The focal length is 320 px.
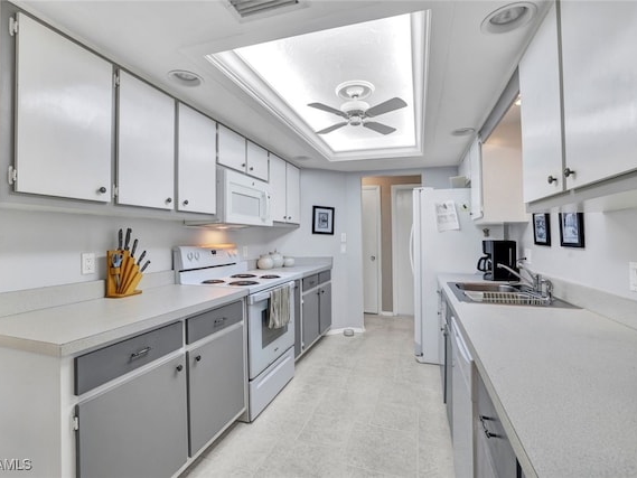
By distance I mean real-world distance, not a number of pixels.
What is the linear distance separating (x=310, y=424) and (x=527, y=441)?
1.81m

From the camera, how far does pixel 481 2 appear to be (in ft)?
4.00

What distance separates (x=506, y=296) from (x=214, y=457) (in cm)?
195

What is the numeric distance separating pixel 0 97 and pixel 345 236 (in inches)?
138

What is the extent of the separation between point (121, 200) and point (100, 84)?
55 centimetres

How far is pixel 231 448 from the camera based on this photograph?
73.5 inches

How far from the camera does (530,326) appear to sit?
1268 millimetres

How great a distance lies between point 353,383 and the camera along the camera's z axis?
2716 mm

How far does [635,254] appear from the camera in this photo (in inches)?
46.2

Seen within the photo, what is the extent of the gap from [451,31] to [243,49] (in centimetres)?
112

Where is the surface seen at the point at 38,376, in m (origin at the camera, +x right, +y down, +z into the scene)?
(-0.95, 0.46, 1.06)

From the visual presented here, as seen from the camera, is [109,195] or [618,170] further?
[109,195]

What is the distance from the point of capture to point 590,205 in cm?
115

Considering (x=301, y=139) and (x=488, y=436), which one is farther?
(x=301, y=139)

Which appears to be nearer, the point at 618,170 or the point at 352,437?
the point at 618,170

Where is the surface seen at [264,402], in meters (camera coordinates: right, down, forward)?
(-0.39, 1.17, 2.29)

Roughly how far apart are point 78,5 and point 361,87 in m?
1.63

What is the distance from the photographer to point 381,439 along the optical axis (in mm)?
1967

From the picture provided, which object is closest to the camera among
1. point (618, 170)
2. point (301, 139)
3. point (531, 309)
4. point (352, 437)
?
point (618, 170)

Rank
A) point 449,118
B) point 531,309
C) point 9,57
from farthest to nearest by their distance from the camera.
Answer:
point 449,118 > point 531,309 > point 9,57

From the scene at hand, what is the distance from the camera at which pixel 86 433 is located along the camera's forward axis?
109 cm

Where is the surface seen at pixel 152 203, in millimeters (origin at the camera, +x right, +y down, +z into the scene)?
(-951, -206, 1817)

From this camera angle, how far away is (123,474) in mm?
1219
